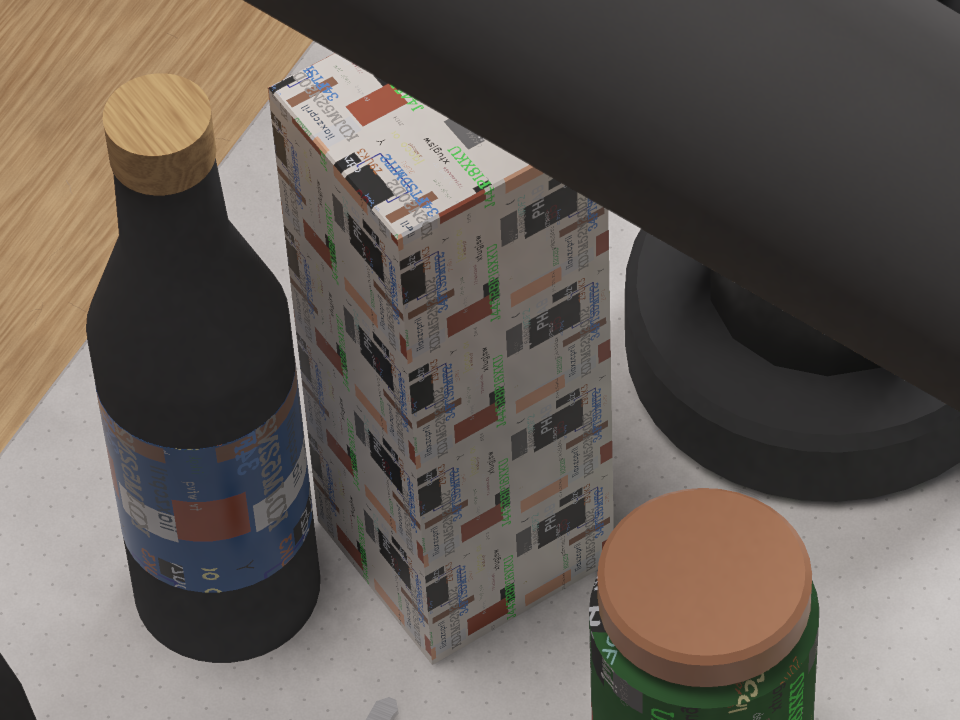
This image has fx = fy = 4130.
Q: Find the depth of the box at [444, 354]. Reply in plain English.
A: The camera's distance to the box at [444, 354] comes out to 3.9 ft.
Q: the depth at the bottle at [198, 393]? Reply in plain English.
A: From where the picture was taken, the bottle at [198, 393] is about 3.9 ft away.
Q: The spot at [613, 514] is how far from the bottle at [198, 393]? Reply in plain English.
A: The actual distance between the bottle at [198, 393] and the spot at [613, 514] is close to 0.6 ft.
Q: camera to the jar at [703, 613] distance pls
Reply in plain English.
A: The distance from the camera to the jar at [703, 613] is 3.8 ft.
Q: Depth reading at the spot at [659, 359]? Reply in plain English.
A: As far as I can tell, the spot at [659, 359] is 4.4 ft from the camera.
Q: How far do you reckon the jar at [703, 613] is from the box at [444, 354]? Reply in plain English.
A: The distance from the jar at [703, 613] to the box at [444, 354] is 0.4 ft.
